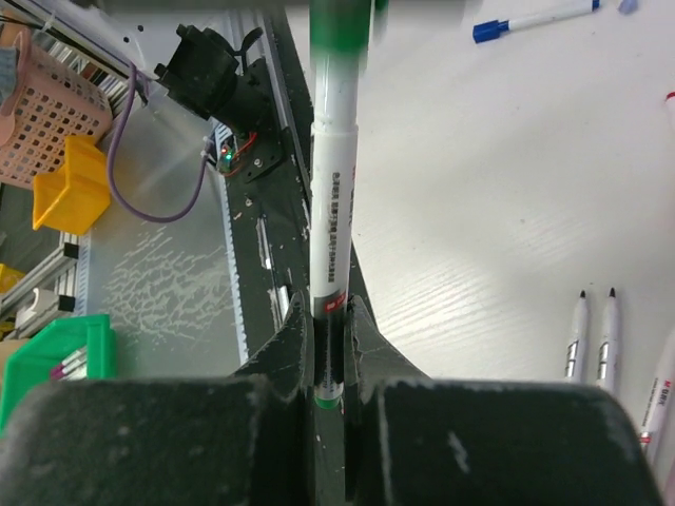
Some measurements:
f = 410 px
Q: Give me the difference in range between the spot at pixel (192, 337) and the spot at pixel (366, 292), the first being farther.
A: Around 11.4 centimetres deeper.
Q: Give me the difference in range between the spot at pixel (280, 45) and the spot at pixel (334, 487), the first being farther.
A: Around 24.3 centimetres deeper.
Q: Give me the difference in range between the spot at pixel (381, 272) and the spot at pixel (539, 302), the first being farther.
A: Around 8.6 centimetres deeper.
Q: What is the distance between the spot at pixel (280, 45) and the spot at pixel (584, 67), measured point to point?
A: Just about 41.3 centimetres.
